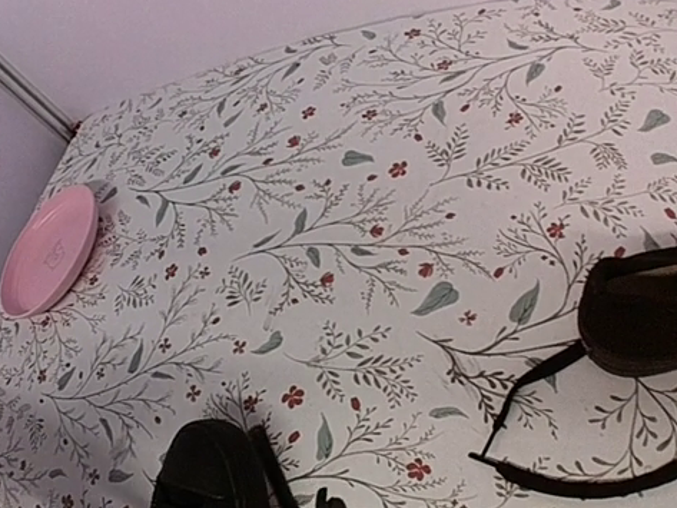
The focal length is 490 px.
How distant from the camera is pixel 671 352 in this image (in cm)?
21.3

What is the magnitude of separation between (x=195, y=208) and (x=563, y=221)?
350mm

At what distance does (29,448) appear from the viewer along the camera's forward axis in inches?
16.45

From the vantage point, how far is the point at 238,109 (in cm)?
55.1

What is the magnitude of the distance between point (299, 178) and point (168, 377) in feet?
0.698

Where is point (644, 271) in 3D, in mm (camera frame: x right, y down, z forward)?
(164, 8, 226)

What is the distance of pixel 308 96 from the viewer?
1.655 ft

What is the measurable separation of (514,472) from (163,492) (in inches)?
8.68

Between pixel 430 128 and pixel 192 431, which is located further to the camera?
pixel 430 128

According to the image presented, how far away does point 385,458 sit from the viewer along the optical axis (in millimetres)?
284

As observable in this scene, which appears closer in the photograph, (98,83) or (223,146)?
(223,146)

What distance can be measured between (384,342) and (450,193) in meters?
0.125

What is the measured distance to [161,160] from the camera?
56.7 centimetres

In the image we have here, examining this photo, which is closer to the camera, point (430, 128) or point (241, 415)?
point (241, 415)

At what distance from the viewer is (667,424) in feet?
0.730

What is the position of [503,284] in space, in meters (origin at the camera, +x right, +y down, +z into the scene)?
(0.109, 0.019, 0.312)

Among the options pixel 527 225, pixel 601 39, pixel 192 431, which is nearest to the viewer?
pixel 192 431

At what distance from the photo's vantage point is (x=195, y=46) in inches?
24.04

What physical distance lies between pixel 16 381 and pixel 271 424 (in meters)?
0.374

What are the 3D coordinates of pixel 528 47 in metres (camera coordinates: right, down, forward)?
(0.181, -0.194, 0.411)

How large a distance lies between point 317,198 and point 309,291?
0.090 metres

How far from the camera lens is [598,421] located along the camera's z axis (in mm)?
243

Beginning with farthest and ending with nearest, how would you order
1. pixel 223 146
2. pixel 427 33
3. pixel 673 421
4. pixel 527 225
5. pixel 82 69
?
1. pixel 82 69
2. pixel 223 146
3. pixel 427 33
4. pixel 527 225
5. pixel 673 421
